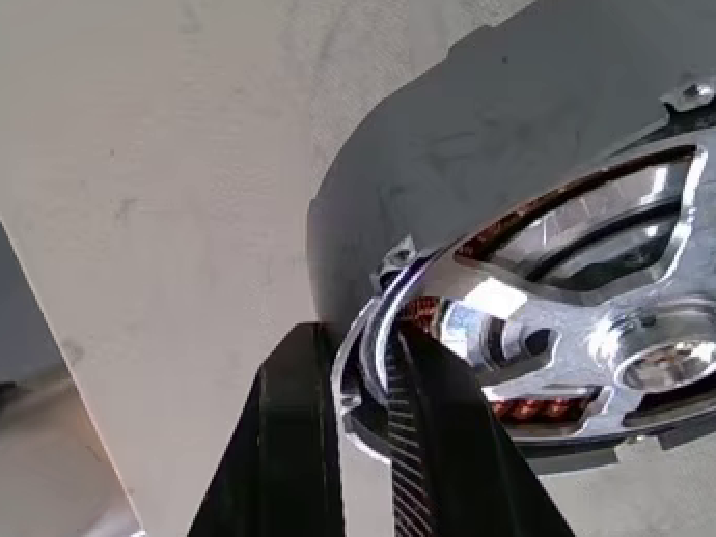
Operator: Let me know whether the motor housing at (588, 129) is farther from the camera than 3 cm.
A) No B) Yes
Robot: B
Operator: Is distance camera to the spoked rotor at (652, 334) smaller than 20 cm?
A) Yes B) No
Robot: A
Operator: How far from the motor housing at (588, 129) is the spot at (455, 181)?
Robot: 1.3 cm
